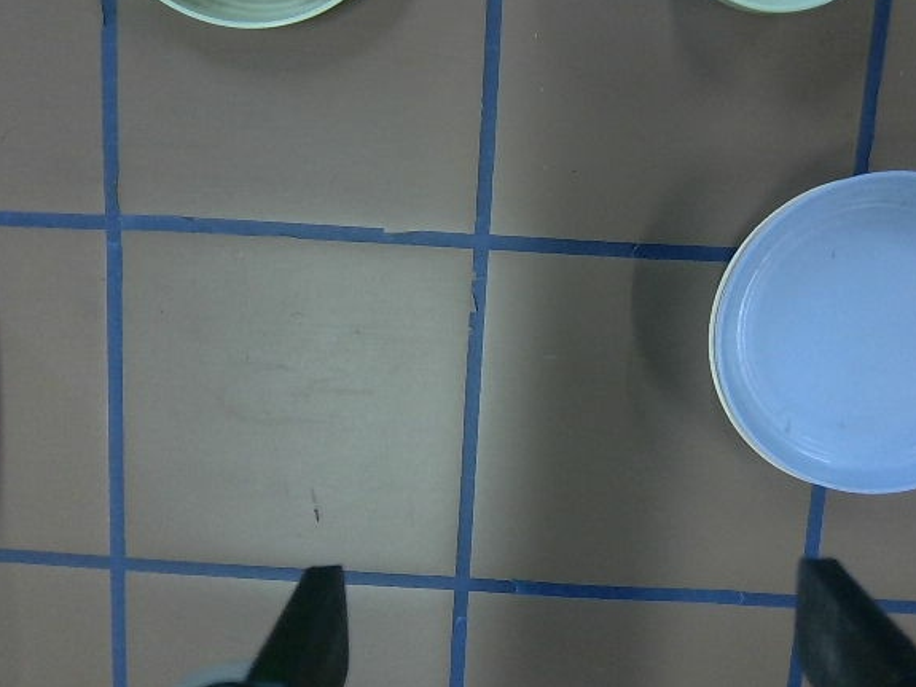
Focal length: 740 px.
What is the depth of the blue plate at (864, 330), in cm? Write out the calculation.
True size: about 20.1 cm
Opposite edges: (862, 176), (862, 491)
Size in the image = 491 - 176 = 315 px
Distance from the camera = focal length * true size / size in the image = 740 * 20.1 / 315 = 47.2 cm
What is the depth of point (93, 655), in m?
0.525
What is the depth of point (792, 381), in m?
0.489
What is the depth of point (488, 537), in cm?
51.0
